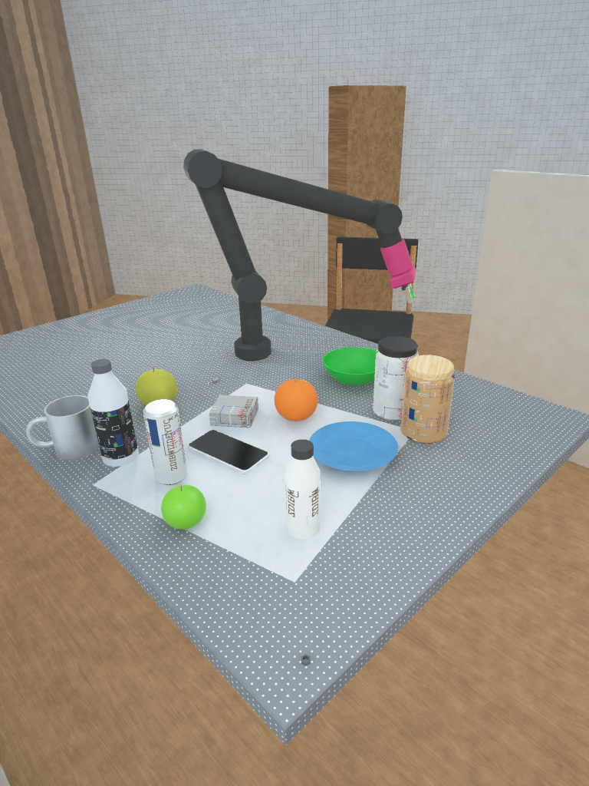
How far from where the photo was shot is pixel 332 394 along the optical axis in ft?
3.703

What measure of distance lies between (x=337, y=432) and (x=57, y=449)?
1.630ft

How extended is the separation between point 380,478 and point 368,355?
0.417m

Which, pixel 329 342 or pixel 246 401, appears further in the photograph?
pixel 329 342

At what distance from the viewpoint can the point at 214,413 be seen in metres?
1.012

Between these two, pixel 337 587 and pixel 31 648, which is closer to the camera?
pixel 337 587

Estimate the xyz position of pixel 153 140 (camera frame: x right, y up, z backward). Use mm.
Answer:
(-1094, 1953, -4121)

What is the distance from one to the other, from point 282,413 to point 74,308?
3790 mm

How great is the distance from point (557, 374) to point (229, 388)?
1.745 metres

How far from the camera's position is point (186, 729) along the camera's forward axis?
4.656 feet

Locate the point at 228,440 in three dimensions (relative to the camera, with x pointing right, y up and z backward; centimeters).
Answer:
(-11.8, -8.7, -96.3)

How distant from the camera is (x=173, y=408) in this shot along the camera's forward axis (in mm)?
818

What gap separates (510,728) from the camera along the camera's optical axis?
140.1 centimetres

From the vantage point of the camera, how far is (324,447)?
0.939m

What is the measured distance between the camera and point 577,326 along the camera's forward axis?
2200mm

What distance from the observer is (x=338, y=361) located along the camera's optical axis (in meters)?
1.220

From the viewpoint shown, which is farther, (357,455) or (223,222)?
(223,222)
